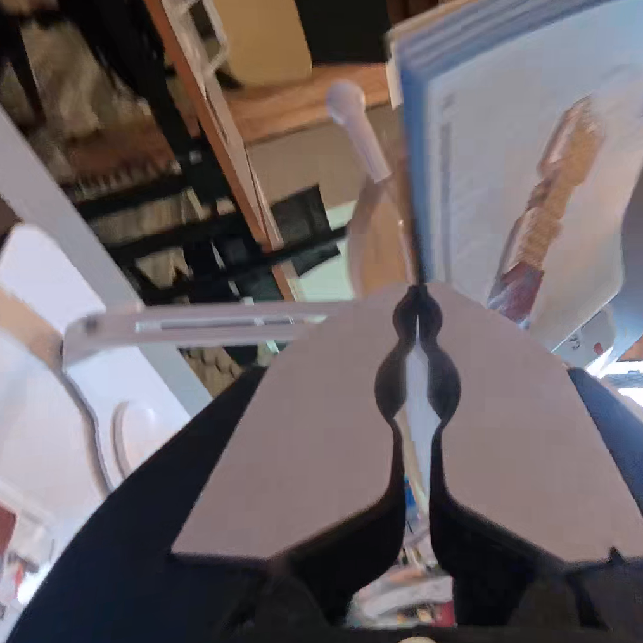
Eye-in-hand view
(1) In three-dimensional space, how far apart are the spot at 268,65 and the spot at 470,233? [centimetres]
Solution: 147.3cm
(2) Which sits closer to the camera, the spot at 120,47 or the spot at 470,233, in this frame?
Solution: The spot at 470,233
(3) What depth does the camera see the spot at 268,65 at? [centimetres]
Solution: 145.6cm
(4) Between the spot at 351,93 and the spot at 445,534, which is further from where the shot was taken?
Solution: The spot at 351,93
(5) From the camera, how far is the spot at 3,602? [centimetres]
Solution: 18.5cm
